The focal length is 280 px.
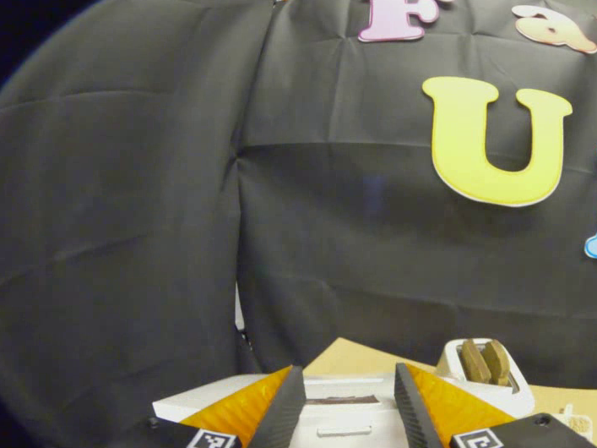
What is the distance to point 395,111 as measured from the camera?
23.78 inches

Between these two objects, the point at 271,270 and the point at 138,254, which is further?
the point at 271,270

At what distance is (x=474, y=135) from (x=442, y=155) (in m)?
0.101

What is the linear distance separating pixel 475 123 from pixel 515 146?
11.3cm

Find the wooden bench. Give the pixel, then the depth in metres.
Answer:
(350, 358), 0.646 metres

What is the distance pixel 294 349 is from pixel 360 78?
102.0 cm

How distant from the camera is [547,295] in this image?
418 mm

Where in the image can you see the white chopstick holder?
(485, 380)

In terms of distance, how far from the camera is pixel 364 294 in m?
0.696

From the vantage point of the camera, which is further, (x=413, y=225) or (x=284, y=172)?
(x=284, y=172)

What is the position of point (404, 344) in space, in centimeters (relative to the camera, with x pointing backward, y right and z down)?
(-64.4, 28.6, 38.5)

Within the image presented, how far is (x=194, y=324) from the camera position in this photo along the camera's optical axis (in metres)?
0.749

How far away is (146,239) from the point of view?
0.637 meters

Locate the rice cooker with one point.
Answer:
(350, 447)

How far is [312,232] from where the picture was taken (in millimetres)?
765

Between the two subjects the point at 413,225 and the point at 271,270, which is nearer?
the point at 413,225

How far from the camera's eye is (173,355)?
0.676 m

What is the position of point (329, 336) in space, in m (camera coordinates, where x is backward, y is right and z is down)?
(-0.777, 0.088, 0.402)

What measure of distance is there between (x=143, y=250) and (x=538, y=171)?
3.227 feet

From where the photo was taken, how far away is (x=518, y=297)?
0.467 m
